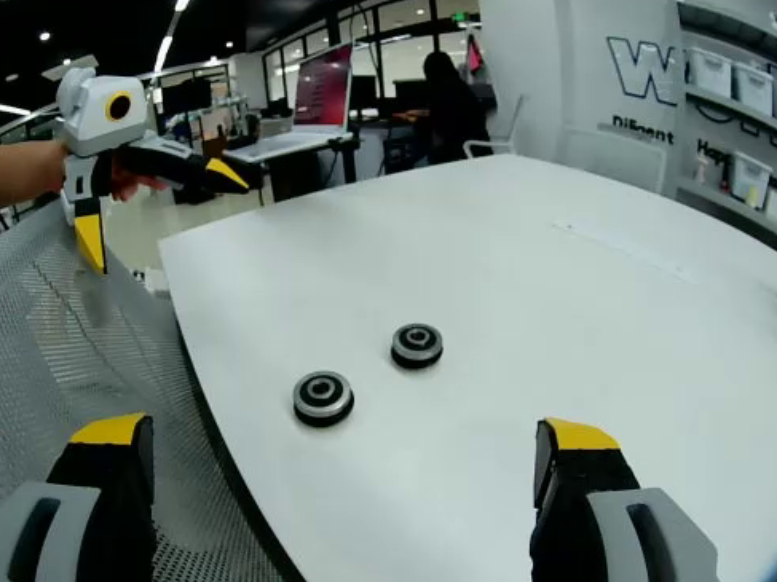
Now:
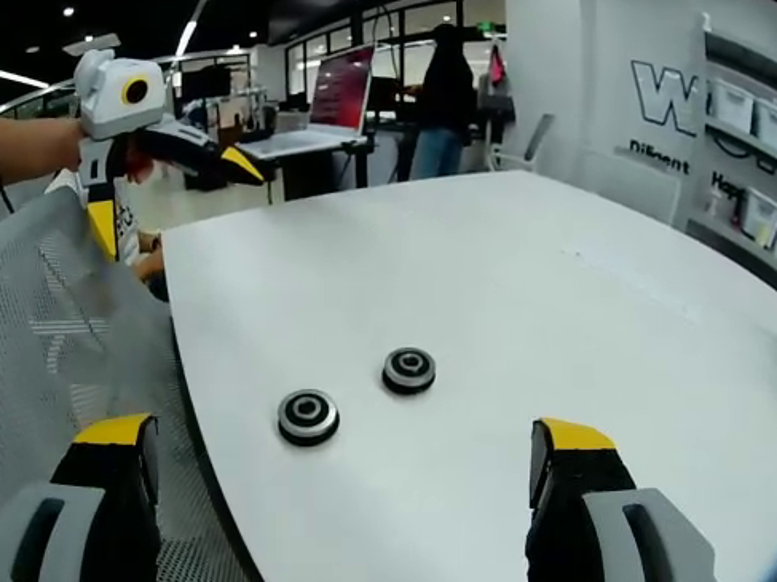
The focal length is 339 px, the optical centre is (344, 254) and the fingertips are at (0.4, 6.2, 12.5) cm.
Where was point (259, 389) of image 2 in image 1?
[270, 375]
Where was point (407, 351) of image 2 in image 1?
[414, 327]
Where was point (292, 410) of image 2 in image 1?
[307, 392]
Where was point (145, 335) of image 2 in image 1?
[145, 341]
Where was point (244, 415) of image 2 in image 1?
[258, 402]
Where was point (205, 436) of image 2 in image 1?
[219, 426]
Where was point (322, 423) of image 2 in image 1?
[337, 403]
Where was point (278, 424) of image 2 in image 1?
[293, 407]
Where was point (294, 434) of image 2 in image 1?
[310, 415]
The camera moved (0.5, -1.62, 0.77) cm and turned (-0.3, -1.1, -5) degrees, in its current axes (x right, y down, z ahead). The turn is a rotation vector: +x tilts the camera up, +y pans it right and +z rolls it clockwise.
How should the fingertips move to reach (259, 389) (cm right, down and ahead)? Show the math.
Same point in image 1: (270, 375)
Lens distortion: too large to triangulate
Depth ≈ 26.1 cm
Right of the camera ≈ -7.1 cm
Down from the camera ≈ 11.3 cm
From the fingertips = (right, down, depth) − fingertips = (-7.1, 11.3, 26.1) − (0.4, 6.2, 12.5) = (-7.5, 5.1, 13.6) cm
Between the fingers? no
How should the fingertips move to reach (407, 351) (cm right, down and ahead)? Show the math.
Same point in image 1: (414, 327)
Lens distortion: too large to triangulate
Depth ≈ 27.7 cm
Right of the camera ≈ 5.4 cm
Down from the camera ≈ 8.3 cm
From the fingertips = (right, down, depth) − fingertips = (5.4, 8.3, 27.7) − (0.4, 6.2, 12.5) = (5.0, 2.1, 15.2) cm
Between the fingers? no
